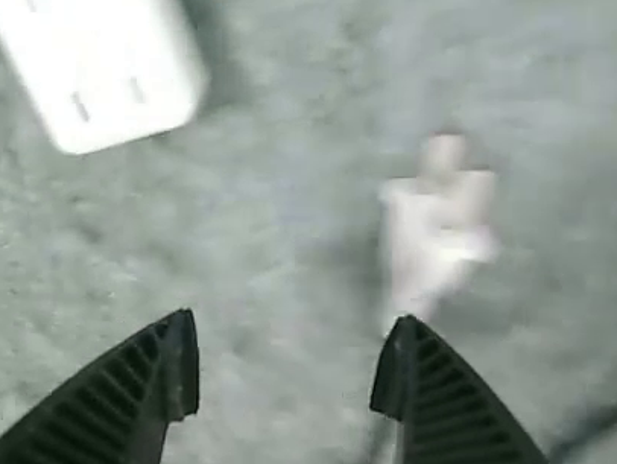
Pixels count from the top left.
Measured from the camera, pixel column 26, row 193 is 16 cm away.
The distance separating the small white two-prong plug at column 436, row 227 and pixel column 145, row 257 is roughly 7 cm.
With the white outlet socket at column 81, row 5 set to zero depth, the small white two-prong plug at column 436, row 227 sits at 4 cm.
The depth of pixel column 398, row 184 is 16 cm.
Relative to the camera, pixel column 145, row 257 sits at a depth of 17 cm.
